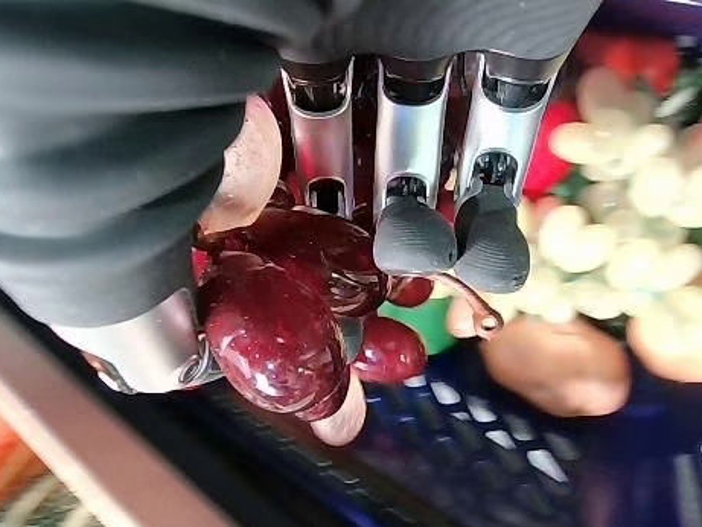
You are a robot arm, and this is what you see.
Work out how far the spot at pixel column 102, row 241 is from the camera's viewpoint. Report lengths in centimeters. 6.3
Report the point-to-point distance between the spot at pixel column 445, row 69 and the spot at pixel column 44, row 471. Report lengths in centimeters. 37.9
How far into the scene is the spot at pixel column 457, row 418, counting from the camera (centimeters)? 37.8
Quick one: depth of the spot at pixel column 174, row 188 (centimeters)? 6.5
